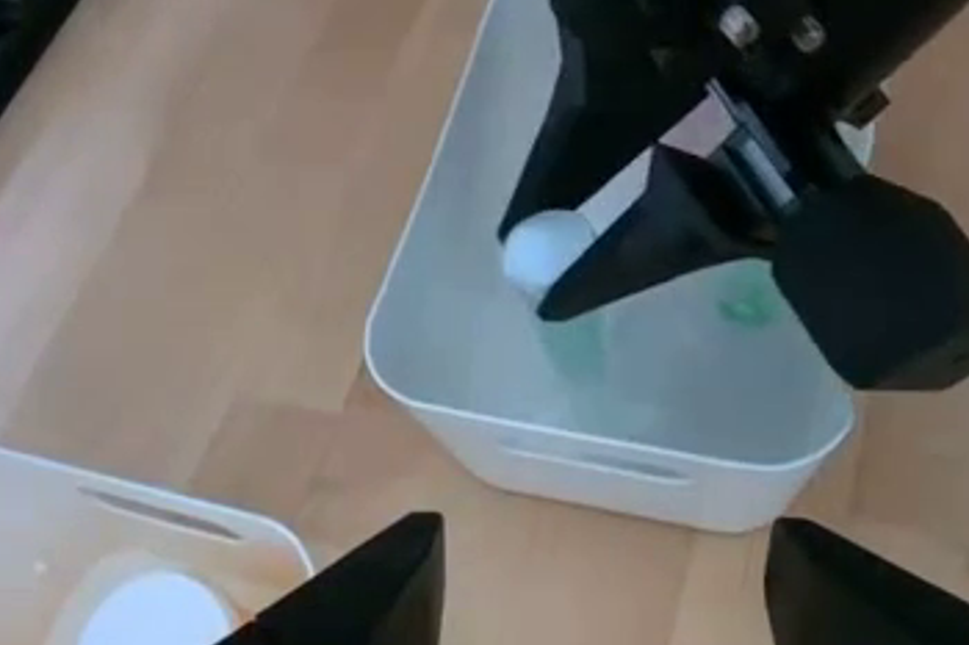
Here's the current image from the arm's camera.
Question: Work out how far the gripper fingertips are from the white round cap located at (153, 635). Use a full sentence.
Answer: Measured at the fingertips, my distance to the white round cap located at (153, 635) is 18.0 centimetres.

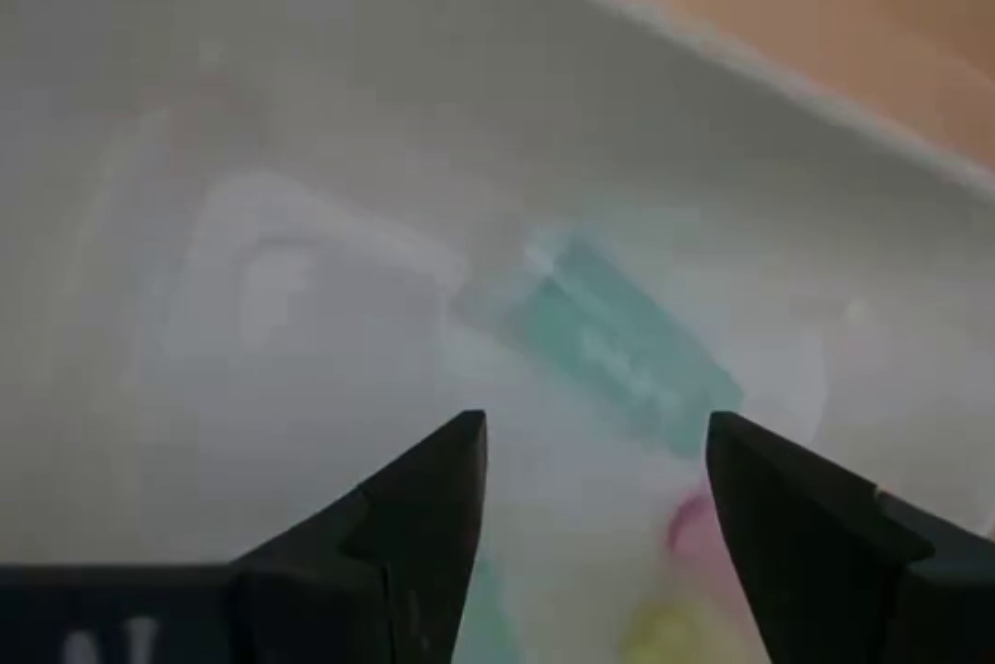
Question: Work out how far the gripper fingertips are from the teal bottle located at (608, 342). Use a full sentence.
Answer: Measured at the fingertips, my distance to the teal bottle located at (608, 342) is 4.5 centimetres.

